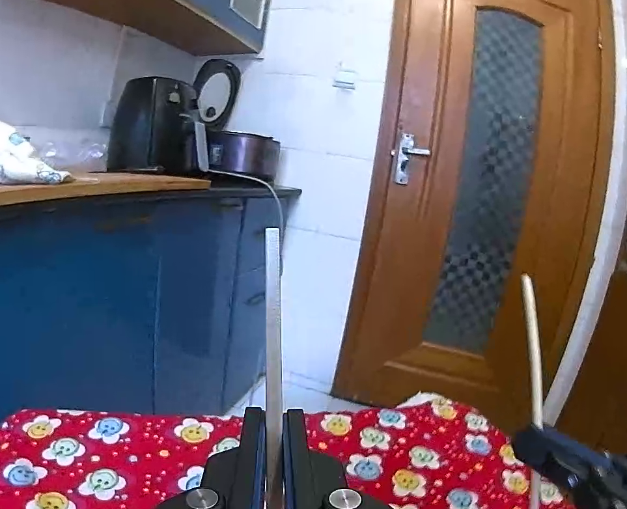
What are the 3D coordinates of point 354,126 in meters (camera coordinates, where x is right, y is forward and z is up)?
(0.153, 1.411, 0.468)

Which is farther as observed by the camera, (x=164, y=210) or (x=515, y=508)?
(x=164, y=210)

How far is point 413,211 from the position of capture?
4.497 feet

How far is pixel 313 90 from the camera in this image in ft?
4.691

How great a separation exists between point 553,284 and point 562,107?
0.644 metres

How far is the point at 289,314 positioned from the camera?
1580 millimetres

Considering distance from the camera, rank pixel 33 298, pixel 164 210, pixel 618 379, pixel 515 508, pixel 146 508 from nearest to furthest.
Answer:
pixel 146 508 < pixel 515 508 < pixel 33 298 < pixel 164 210 < pixel 618 379

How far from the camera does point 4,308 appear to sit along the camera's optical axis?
42.8 centimetres

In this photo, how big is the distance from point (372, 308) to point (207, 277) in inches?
26.72

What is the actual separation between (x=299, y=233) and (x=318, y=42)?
2.476 ft

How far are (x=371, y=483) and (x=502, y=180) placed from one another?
4.032 feet

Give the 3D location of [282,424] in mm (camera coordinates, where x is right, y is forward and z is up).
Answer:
(-8, 106, -48)

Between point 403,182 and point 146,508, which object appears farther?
point 403,182

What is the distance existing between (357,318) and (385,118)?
2.411 feet

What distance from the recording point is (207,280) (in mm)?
1011

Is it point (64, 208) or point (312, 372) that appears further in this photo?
point (312, 372)

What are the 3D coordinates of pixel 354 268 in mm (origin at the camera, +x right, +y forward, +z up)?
(152, 1488, -50)

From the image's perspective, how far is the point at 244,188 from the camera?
3.456ft

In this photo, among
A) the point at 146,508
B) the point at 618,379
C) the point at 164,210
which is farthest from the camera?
the point at 618,379

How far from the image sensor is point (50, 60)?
2.818 feet

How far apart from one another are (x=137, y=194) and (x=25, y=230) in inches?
9.68

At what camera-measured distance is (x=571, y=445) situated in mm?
143

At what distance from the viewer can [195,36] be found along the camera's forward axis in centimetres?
124.4
